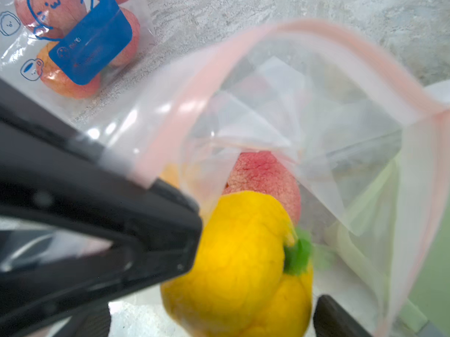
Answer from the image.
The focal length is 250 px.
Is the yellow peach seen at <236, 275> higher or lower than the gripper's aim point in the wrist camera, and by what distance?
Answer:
2.4 centimetres up.
